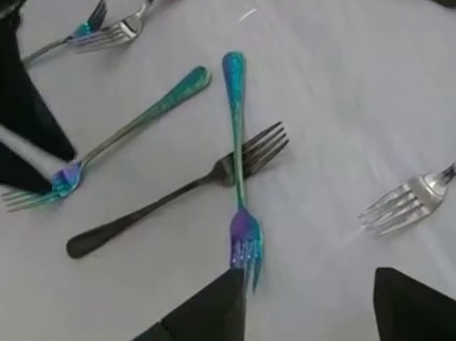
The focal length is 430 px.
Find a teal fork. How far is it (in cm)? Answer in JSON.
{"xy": [195, 85], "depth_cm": 36.4}
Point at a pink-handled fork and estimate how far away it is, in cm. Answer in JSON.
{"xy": [412, 201], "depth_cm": 29.5}
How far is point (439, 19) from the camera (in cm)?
32.3
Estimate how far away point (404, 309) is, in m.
0.086
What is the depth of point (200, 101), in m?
0.363
